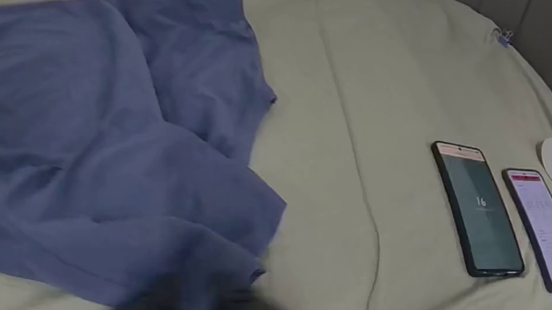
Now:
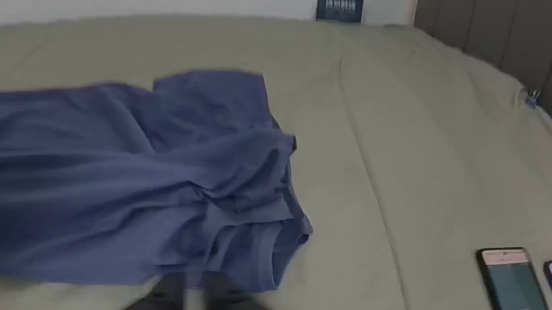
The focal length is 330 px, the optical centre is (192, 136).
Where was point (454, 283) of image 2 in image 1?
[409, 162]
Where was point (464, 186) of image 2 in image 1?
[425, 92]
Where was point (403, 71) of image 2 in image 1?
[380, 1]
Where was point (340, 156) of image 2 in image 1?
[307, 55]
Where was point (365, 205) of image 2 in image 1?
[327, 91]
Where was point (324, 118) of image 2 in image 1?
[297, 27]
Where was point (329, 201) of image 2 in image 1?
[293, 85]
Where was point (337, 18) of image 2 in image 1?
out of view
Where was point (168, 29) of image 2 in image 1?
out of view
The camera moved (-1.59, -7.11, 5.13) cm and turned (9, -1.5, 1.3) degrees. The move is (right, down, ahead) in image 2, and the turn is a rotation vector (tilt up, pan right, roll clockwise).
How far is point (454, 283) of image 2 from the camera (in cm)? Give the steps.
Same point in image 1: (409, 162)
Lens distortion: too large to triangulate
Estimated depth ≈ 22.5 cm
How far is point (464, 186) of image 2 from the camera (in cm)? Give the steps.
Same point in image 1: (425, 92)
Lens distortion: too large to triangulate
Estimated depth ≈ 32.1 cm
